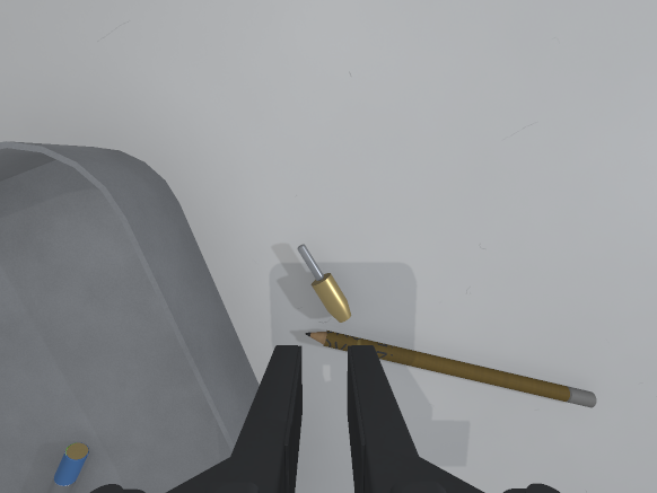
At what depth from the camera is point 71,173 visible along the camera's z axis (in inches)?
6.20

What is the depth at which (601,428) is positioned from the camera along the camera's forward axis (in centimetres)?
19.0

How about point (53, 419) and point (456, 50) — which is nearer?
point (456, 50)

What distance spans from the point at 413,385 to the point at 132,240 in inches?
5.66

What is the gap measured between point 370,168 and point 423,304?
68 millimetres

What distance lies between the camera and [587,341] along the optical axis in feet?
0.59

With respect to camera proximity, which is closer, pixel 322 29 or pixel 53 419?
pixel 322 29

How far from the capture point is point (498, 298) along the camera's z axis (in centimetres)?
17.4

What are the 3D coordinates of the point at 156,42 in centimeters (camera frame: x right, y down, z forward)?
(-7.1, -8.4, 14.9)

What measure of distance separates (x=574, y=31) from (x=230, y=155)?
14.9 centimetres

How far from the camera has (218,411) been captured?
137 millimetres

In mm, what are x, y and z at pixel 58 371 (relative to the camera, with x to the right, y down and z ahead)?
(-133, 62, 179)

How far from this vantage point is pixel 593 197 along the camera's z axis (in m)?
0.16

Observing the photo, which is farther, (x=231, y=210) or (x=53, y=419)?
(x=53, y=419)

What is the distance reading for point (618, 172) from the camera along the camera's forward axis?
0.526 feet

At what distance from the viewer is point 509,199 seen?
16.3 centimetres

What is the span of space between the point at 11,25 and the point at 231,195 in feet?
0.36
